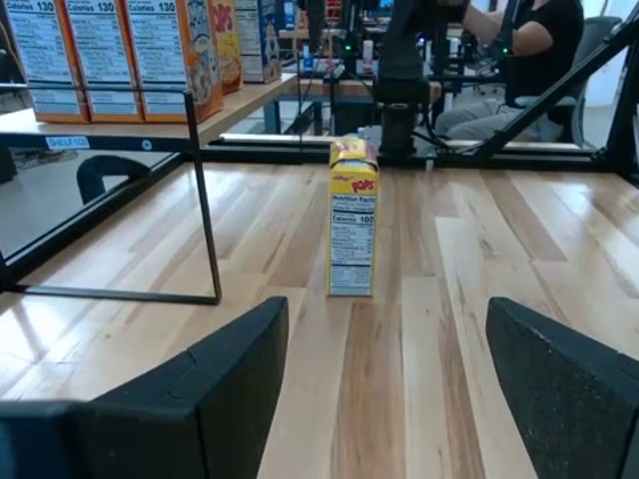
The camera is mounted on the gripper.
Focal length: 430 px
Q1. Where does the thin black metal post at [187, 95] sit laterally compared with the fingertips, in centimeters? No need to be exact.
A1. left 13 cm

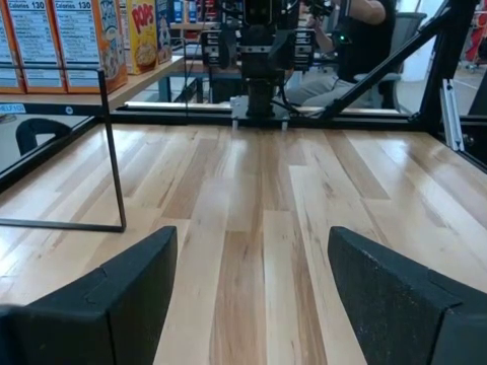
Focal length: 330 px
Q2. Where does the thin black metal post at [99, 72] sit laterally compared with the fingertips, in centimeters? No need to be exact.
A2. left 13 cm

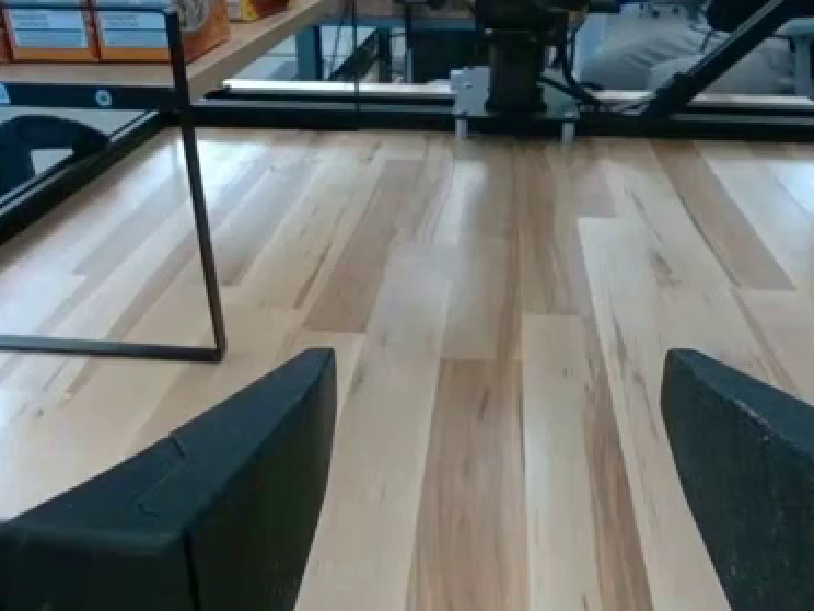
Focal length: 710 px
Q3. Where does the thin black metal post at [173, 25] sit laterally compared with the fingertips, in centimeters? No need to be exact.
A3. left 13 cm

